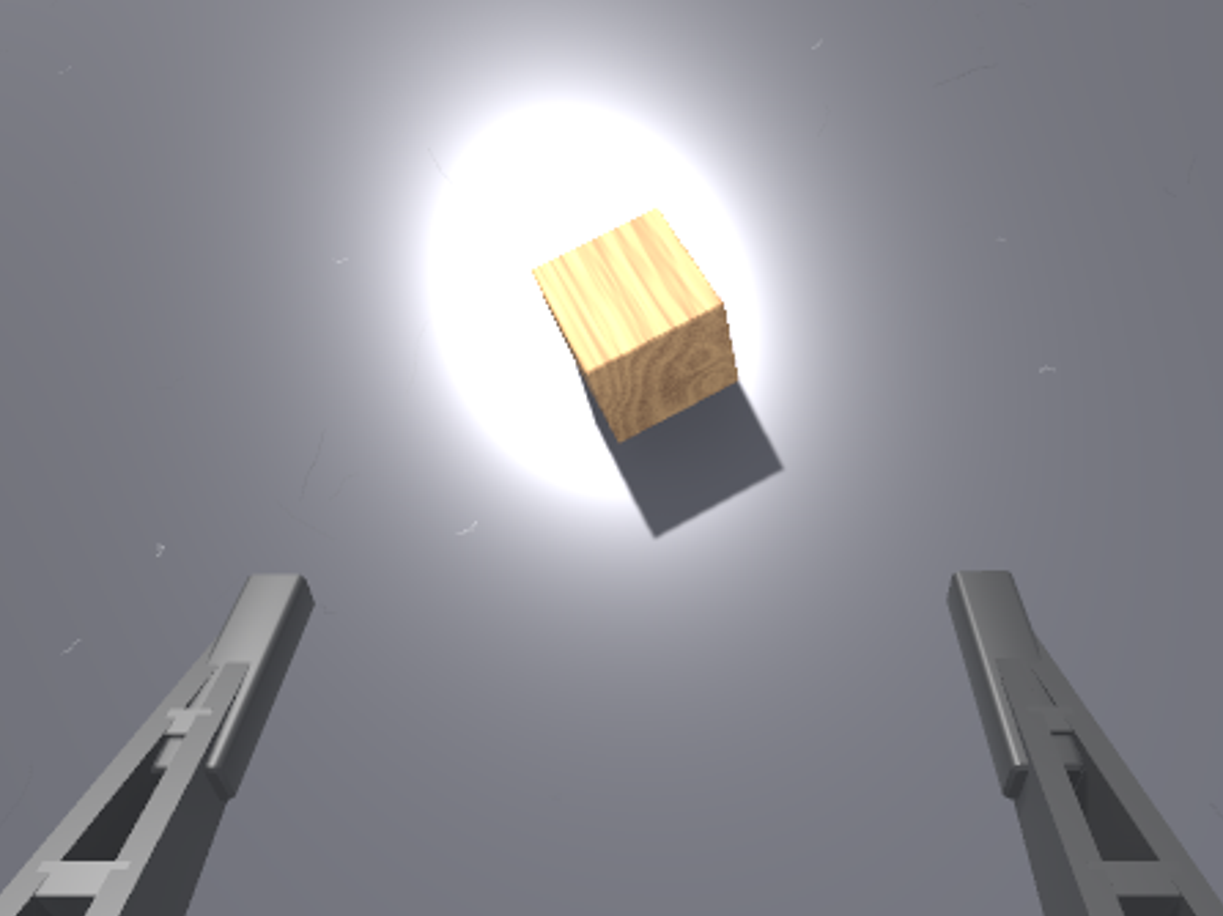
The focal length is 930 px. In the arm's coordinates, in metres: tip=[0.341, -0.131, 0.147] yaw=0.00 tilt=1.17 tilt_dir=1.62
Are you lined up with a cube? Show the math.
Cube: pixel (640, 322)
Going straight down, the gripper lands at: (684, 676)
Gap right in the picture ≈ -0.004 m
Gap up in the picture ≈ 0.064 m
Picture right, in the arm's axes = (cos(yaw), sin(yaw)) = (cos(0.00), sin(0.00)) = (1.000, 0.000)
Picture up, in the arm's axes = (-sin(yaw), cos(yaw)) = (0.000, 1.000)
Move = gap right × picture right + gap up × picture up = -0.004 × (1.000, 0.000) + 0.064 × (0.000, 1.000) = (-0.004, 0.064) m
New position = tip + move = (0.341, -0.131) + (-0.004, 0.064) = (0.337, -0.067) m
Distance to move = √((-0.004)² + 0.064²) = 0.064 m
Lined up (within 0.02 m)? 0.064 ≥ 0.02, so no
